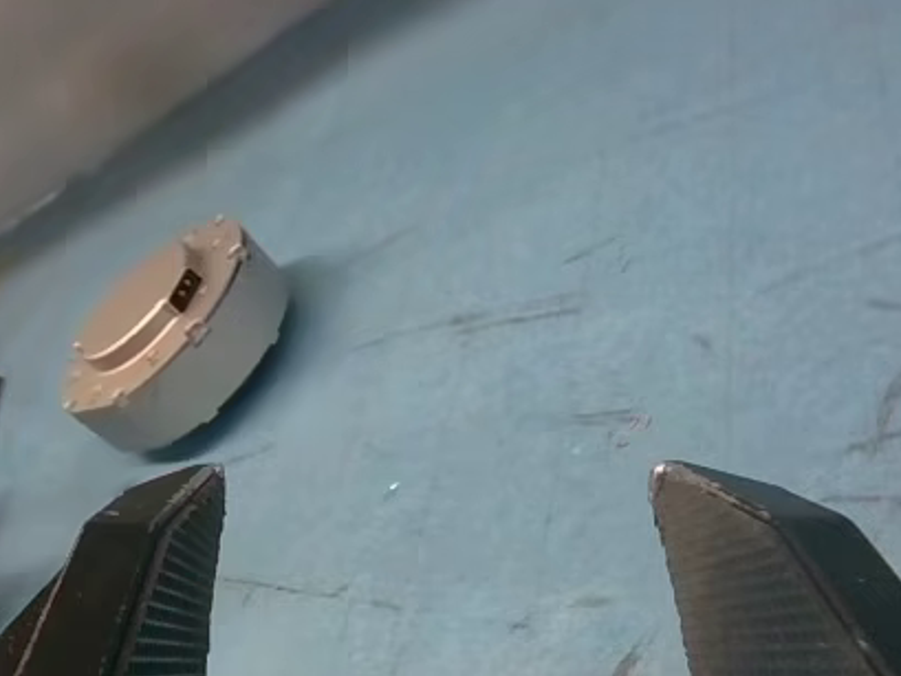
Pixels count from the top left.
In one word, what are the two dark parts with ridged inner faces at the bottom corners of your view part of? Gripper
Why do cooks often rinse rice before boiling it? To remove excess surface starch
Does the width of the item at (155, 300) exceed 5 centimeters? yes
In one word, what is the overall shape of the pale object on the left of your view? Round
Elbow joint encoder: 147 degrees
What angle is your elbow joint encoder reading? 147 degrees
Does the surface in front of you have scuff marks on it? Yes, there are dark scuff marks on the surface.
